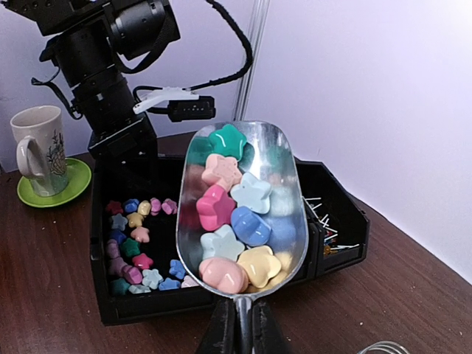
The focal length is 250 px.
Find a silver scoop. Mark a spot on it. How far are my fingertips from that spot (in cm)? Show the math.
Where the fingertips would meet: at (244, 308), depth ≈ 9.2 cm
Silver scoop: at (268, 158), depth ≈ 13.8 cm
Forward = object depth − fingertip depth = 13.8 − 9.2 = 4.6 cm
Right of the fingertips ≈ 1.4 cm
Down from the fingertips ≈ -6.4 cm
Total distance = √(forward² + right² + down²) = √(4.6² + 1.4² + (-6.4)²) = 8.0 cm
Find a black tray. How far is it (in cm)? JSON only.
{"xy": [127, 309], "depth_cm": 17.5}
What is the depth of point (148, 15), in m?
0.183
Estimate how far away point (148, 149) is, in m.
0.254
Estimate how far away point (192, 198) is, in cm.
11.6
